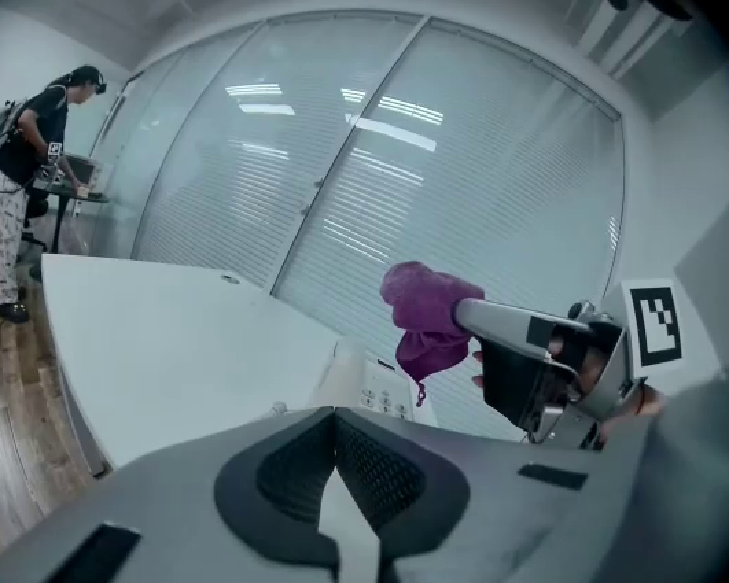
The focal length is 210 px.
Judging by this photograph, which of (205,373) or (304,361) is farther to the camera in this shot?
(304,361)

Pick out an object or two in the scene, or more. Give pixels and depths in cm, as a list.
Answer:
- keypad (376, 399): 28.5 cm
- hanging cloth (427, 314): 18.3 cm

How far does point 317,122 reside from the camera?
0.685m

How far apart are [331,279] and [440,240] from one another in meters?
0.370

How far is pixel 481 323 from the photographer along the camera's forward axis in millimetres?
159

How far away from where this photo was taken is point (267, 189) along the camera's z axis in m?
0.708

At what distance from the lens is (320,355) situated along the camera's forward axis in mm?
443

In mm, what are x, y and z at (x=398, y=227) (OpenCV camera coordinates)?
(112, -207, 659)

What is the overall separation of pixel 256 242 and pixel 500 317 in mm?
787

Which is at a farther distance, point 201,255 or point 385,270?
point 201,255

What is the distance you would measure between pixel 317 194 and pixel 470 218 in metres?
0.507

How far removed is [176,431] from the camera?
11.8 cm

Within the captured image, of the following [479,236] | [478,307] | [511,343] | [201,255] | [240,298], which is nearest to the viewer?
[511,343]

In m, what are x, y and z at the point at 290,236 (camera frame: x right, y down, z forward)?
(-0.250, -0.193, 0.673)

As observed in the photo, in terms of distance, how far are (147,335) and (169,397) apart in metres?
0.122

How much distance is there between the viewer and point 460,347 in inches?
8.07

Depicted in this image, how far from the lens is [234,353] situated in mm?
283

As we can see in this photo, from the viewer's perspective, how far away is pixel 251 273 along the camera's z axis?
2.328 ft
